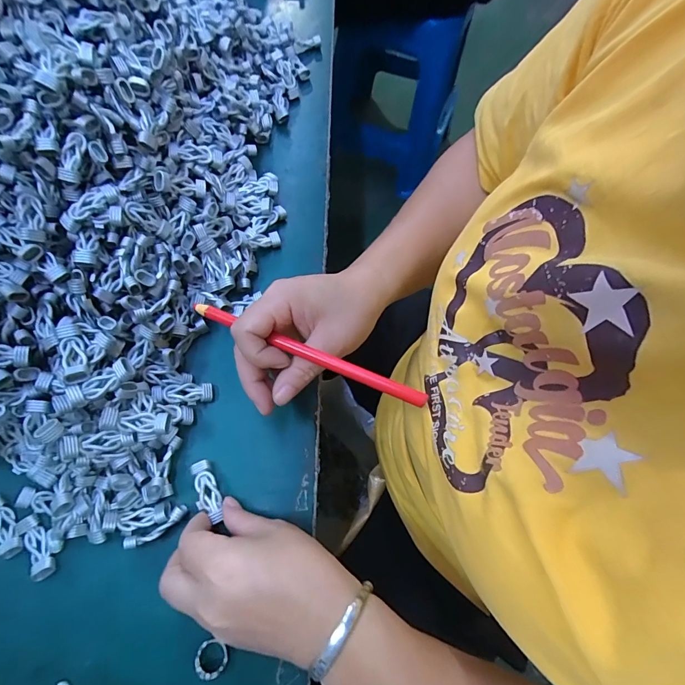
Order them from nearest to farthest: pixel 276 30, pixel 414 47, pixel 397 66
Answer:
pixel 276 30
pixel 414 47
pixel 397 66

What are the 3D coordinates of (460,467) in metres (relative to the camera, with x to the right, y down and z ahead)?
(0.060, 0.065, 0.197)

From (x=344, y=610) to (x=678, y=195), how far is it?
9.17 inches

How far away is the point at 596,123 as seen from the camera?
0.169 m

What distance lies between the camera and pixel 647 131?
151 mm

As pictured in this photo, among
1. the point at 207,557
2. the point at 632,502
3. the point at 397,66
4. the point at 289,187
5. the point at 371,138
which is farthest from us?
the point at 397,66

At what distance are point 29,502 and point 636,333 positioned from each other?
1.224 feet

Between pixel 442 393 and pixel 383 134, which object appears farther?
pixel 383 134

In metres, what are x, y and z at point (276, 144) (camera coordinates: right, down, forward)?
(-0.074, -0.212, 0.410)

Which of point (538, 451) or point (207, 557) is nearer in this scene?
point (538, 451)

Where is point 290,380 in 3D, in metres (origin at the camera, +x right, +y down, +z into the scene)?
(-0.036, 0.026, 0.246)

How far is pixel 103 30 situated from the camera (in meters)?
0.293

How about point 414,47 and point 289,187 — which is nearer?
point 289,187

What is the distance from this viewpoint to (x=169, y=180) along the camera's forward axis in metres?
0.312

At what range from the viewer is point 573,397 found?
0.563 feet

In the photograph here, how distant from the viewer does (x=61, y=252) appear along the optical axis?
0.287 metres

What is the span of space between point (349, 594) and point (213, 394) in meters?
0.177

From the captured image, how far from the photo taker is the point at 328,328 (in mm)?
244

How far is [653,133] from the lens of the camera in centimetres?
14.9

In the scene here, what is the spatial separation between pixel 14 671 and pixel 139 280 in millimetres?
275

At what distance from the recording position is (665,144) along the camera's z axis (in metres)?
0.145

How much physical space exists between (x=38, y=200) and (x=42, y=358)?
117 mm

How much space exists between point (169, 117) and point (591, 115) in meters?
0.298
